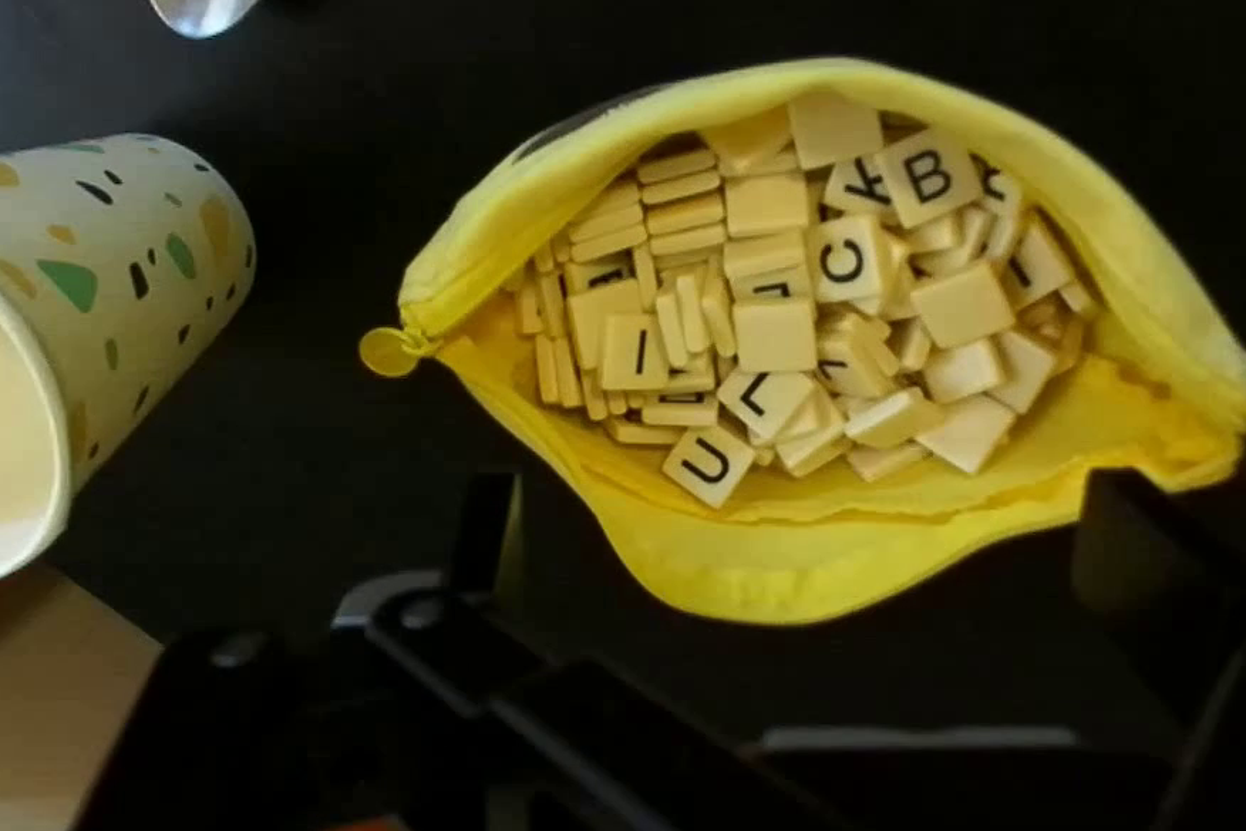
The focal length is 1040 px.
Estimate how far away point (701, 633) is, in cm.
33.5
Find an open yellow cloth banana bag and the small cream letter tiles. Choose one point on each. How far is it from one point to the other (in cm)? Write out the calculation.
Open yellow cloth banana bag: at (775, 577), depth ≈ 25.1 cm
Small cream letter tiles: at (775, 333), depth ≈ 24.8 cm
Difference in the image plane ≈ 5.8 cm
Depth difference = 25.1 − 24.8 = 0.3 cm
Straight-line distance = √(difference in the image plane² + depth difference²) = √(5.8² + 0.3²) = 5.8 cm
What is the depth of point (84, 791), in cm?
57.6
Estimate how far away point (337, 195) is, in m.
0.288
